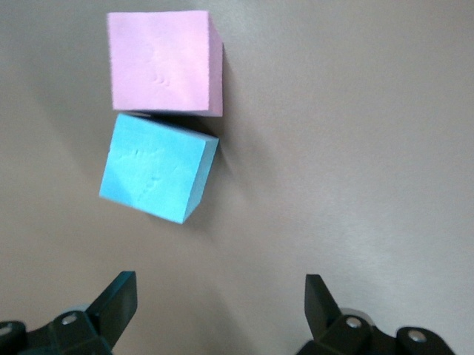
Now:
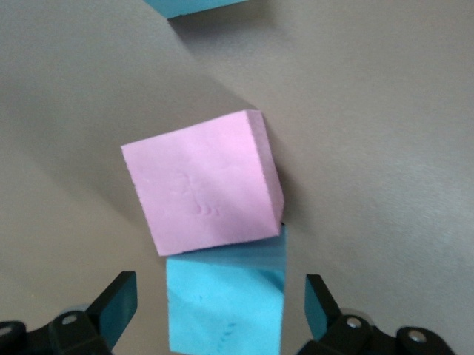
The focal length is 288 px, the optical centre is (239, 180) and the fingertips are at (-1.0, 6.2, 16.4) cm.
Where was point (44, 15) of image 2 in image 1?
out of view
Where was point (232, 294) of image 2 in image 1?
[163, 153]
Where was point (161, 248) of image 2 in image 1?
[116, 102]
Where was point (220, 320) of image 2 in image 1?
[148, 174]
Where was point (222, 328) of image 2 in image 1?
[148, 180]
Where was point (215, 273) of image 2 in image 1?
[155, 134]
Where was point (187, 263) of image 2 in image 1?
[134, 120]
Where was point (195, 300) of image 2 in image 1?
[133, 153]
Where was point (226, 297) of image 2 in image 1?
[158, 155]
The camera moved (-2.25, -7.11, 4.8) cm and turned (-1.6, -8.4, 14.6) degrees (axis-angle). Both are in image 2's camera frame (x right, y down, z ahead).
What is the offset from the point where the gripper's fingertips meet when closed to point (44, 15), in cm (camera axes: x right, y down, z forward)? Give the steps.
In image 1: out of view, so can't triangulate
Depth by eye ~ 18.9 cm
Right of the camera = (x - centre x) * depth / focal length = (44 - 239) * 18.9 / 288 = -12.8 cm
Down from the camera = (y - centre y) * depth / focal length = (15 - 180) * 18.9 / 288 = -10.8 cm
From the fingertips = (right, down, depth) - fingertips = (-12.8, -10.8, 18.9) - (-1.0, 6.2, 16.4) = (-11.8, -17.0, 2.5) cm
Would closing now pinch that exact spot? no
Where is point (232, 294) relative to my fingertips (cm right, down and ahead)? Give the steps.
In image 1: (163, 153)
Lens distortion: small
Without the rotation = (163, 153) rotated by (1.6, 8.4, -14.6) degrees = (201, 160)
Shift in y = 160 - 294 = -134 px
Pixels from centre = 160 - 180 = -20 px
Depth = (focal length * move down - pixels from centre * move ahead) / shift = (288 * (-7.11) - (-20) * 4.8) / (-134) = (-2047.68 - (-96)) / (-134) = -1951.68 / (-134) = 14.6 cm
Right of the camera = (x - centre x) * depth / focal length = (232 - 239) * 14.6 / 288 = -0.4 cm
Down from the camera = (y - centre y) * depth / focal length = (294 - 180) * 14.6 / 288 = 5.8 cm
From the fingertips = (right, down, depth) - fingertips = (-0.4, 5.8, 14.6) - (-1.0, 6.2, 16.4) = (0.6, -0.4, -1.8) cm
Would closing now pinch that exact spot? yes
